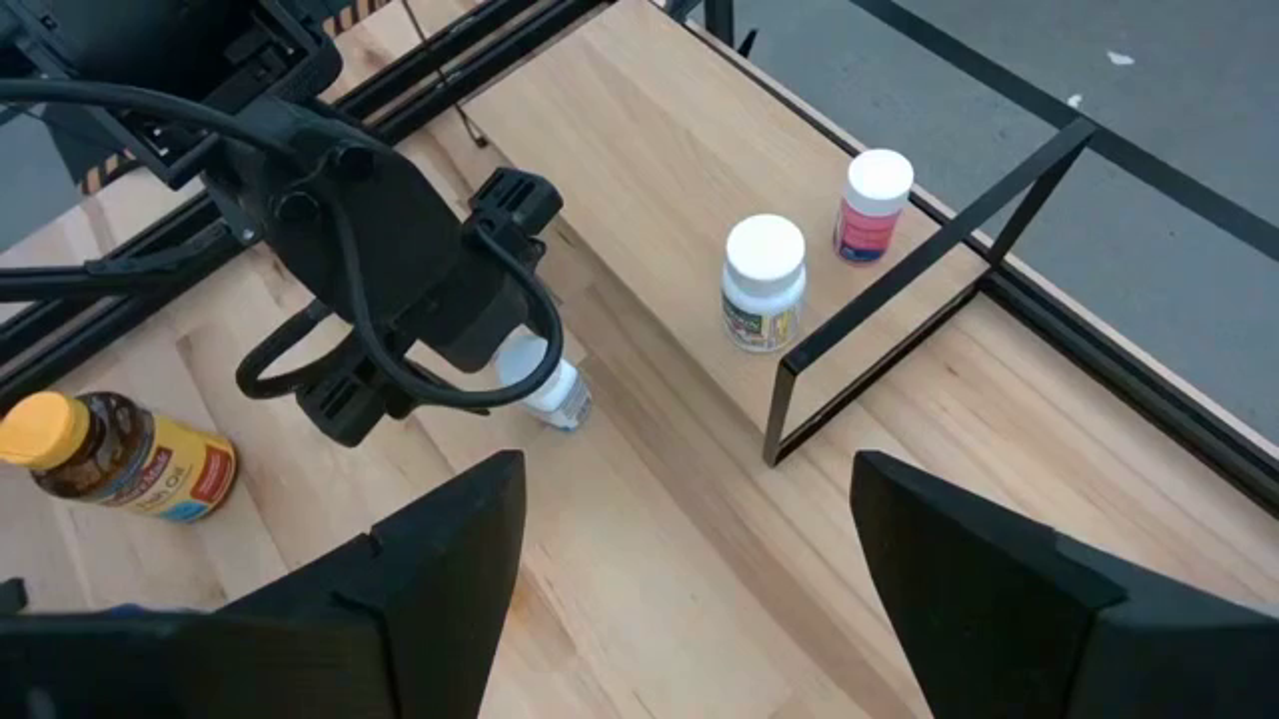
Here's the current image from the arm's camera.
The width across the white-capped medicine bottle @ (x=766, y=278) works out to 4.8 cm.
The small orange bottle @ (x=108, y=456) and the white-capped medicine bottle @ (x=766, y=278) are 42.6 cm apart.
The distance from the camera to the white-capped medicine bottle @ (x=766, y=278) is 35.9 cm.
